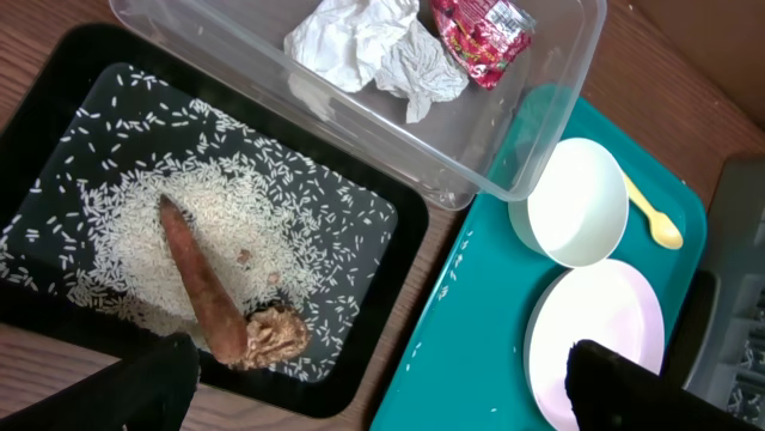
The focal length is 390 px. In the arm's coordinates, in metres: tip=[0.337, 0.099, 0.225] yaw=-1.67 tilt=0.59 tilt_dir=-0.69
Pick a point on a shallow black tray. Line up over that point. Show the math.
Shallow black tray: pixel (97, 46)
Going straight down, the gripper lands at: (282, 263)
Error right in the image: about -0.122 m
Error up in the image: about 0.146 m
Image right, in the arm's axes = (cos(yaw), sin(yaw)) = (cos(-1.67), sin(-1.67)) = (-0.099, -0.995)
Image up, in the arm's axes = (-sin(yaw), cos(yaw)) = (0.995, -0.099)
Move = error right * image right + error up * image up = -0.122 * (-0.099, -0.995) + 0.146 * (0.995, -0.099) = (0.157, 0.107) m
Goal = tip + move = (0.337, 0.099) + (0.157, 0.107) = (0.494, 0.206) m
Length of the move = sqrt(0.157^2 + 0.107^2) = 0.190 m
Lined up before moving (within 0.02 m)? 0.190 >= 0.02, so no
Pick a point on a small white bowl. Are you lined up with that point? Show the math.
Small white bowl: pixel (569, 219)
Going straight down, the gripper lands at: (282, 263)
Error right in the image: about 0.288 m
Error up in the image: about 0.040 m
Image right, in the arm's axes = (cos(yaw), sin(yaw)) = (cos(-1.67), sin(-1.67)) = (-0.099, -0.995)
Image up, in the arm's axes = (-sin(yaw), cos(yaw)) = (0.995, -0.099)
Move = error right * image right + error up * image up = 0.288 * (-0.099, -0.995) + 0.040 * (0.995, -0.099) = (0.011, -0.291) m
Goal = tip + move = (0.337, 0.099) + (0.011, -0.291) = (0.348, -0.192) m
Length of the move = sqrt(0.011^2 + (-0.291)^2) = 0.291 m
Lined up (within 0.02 m)? 0.291 >= 0.02, so no
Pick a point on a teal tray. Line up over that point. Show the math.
Teal tray: pixel (458, 389)
Going straight down, the gripper lands at: (282, 263)
Error right in the image: about 0.164 m
Error up in the image: about -0.122 m
Image right, in the arm's axes = (cos(yaw), sin(yaw)) = (cos(-1.67), sin(-1.67)) = (-0.099, -0.995)
Image up, in the arm's axes = (-sin(yaw), cos(yaw)) = (0.995, -0.099)
Move = error right * image right + error up * image up = 0.164 * (-0.099, -0.995) + (-0.122) * (0.995, -0.099) = (-0.138, -0.151) m
Goal = tip + move = (0.337, 0.099) + (-0.138, -0.151) = (0.199, -0.052) m
Length of the move = sqrt((-0.138)^2 + (-0.151)^2) = 0.205 m
Lined up before moving (within 0.02 m)? 0.205 >= 0.02, so no
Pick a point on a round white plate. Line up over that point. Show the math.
Round white plate: pixel (599, 307)
Going straight down, the gripper lands at: (282, 263)
Error right in the image: about 0.335 m
Error up in the image: about -0.054 m
Image right, in the arm's axes = (cos(yaw), sin(yaw)) = (cos(-1.67), sin(-1.67)) = (-0.099, -0.995)
Image up, in the arm's axes = (-sin(yaw), cos(yaw)) = (0.995, -0.099)
Move = error right * image right + error up * image up = 0.335 * (-0.099, -0.995) + (-0.054) * (0.995, -0.099) = (-0.087, -0.328) m
Goal = tip + move = (0.337, 0.099) + (-0.087, -0.328) = (0.250, -0.229) m
Length of the move = sqrt((-0.087)^2 + (-0.328)^2) = 0.339 m
Lined up before moving (within 0.02 m)? 0.339 >= 0.02, so no
